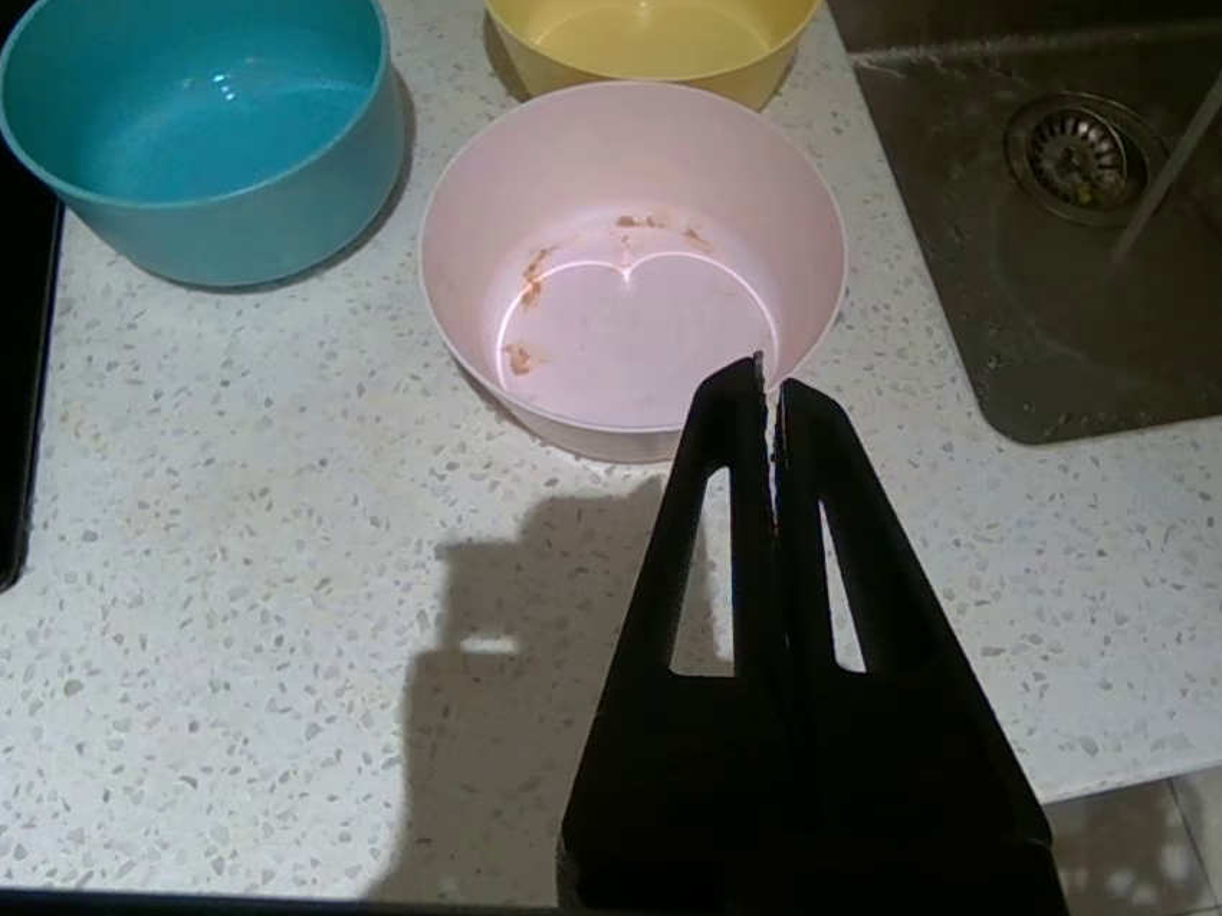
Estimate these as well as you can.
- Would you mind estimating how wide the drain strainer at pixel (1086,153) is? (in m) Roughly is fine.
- 0.10 m
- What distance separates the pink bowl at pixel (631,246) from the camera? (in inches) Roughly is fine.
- 12 in
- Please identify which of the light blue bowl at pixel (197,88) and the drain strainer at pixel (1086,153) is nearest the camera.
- The light blue bowl
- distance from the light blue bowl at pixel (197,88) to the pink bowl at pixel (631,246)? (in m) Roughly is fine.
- 0.17 m
